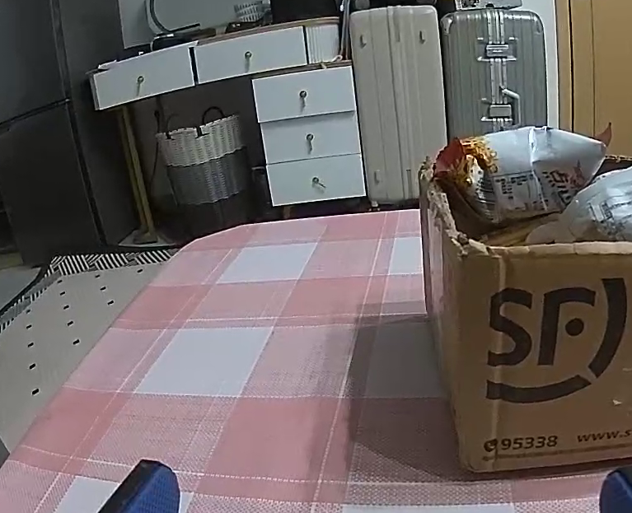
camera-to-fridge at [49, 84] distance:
2.02m.
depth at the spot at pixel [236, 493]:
0.28m.
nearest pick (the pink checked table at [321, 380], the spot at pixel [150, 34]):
The pink checked table at [321, 380].
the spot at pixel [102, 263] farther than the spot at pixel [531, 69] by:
0.48m.
